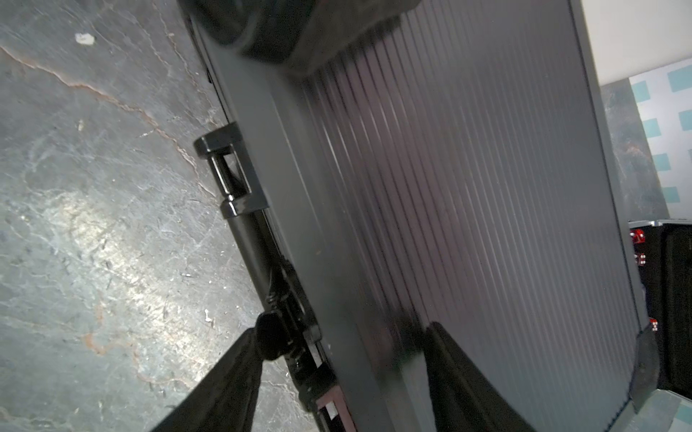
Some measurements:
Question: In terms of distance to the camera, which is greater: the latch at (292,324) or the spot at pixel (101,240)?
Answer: the spot at pixel (101,240)

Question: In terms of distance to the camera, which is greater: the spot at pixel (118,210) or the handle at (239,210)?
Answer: the spot at pixel (118,210)

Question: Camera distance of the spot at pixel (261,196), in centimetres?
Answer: 10.0 centimetres

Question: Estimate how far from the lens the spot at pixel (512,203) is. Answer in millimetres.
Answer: 124 millimetres

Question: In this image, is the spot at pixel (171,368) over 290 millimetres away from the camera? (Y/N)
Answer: N

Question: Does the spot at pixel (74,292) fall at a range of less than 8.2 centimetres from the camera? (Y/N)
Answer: N

